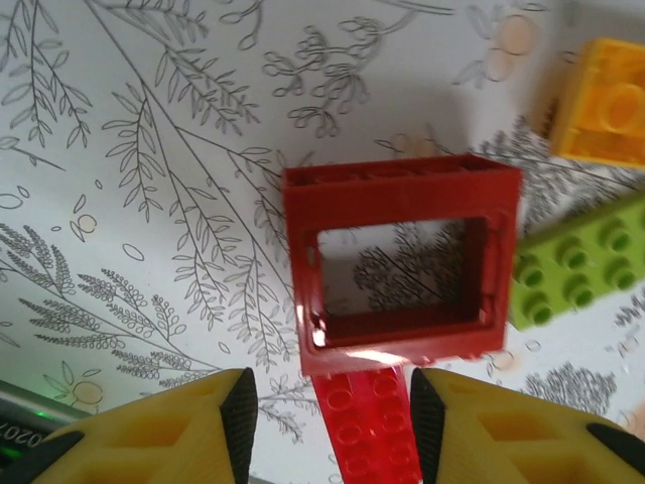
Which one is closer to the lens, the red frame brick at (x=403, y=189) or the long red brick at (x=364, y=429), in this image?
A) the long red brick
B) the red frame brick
B
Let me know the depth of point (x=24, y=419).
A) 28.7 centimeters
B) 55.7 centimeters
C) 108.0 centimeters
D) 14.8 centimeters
D
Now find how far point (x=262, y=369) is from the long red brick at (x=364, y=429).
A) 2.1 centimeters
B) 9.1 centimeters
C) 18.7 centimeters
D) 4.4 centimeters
D
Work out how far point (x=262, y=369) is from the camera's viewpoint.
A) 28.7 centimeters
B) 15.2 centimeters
B
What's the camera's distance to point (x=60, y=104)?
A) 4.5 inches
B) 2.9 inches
A
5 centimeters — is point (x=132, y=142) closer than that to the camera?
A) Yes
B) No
B
